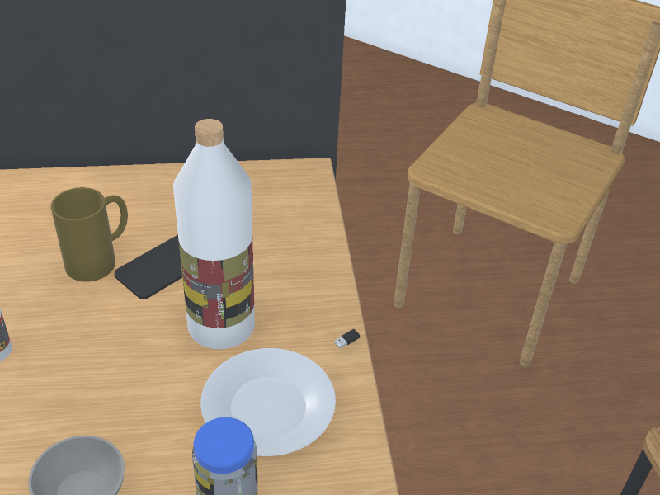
Question: Find the depth of the point at (216, 455). Report lengths in inches.
Answer: 33.3 inches

Question: Which sits in front relative to the camera, the bottle at (215, 241) or the point at (624, 379)?
Answer: the bottle at (215, 241)

Question: does the point at (34, 191) sit closer to the lens than the plug at (347, 338) does
(yes/no)
Answer: no

Question: Which object, the mug at (87, 233) or the point at (600, 166), has more distance to the camera?
Answer: the point at (600, 166)

Question: Judging by depth only, is the point at (176, 274) nearer to the viewer than the point at (405, 431)? (yes/no)
Answer: yes

Question: Range to the plate at (271, 398)? Report lengths in inches.
Answer: 40.2 inches

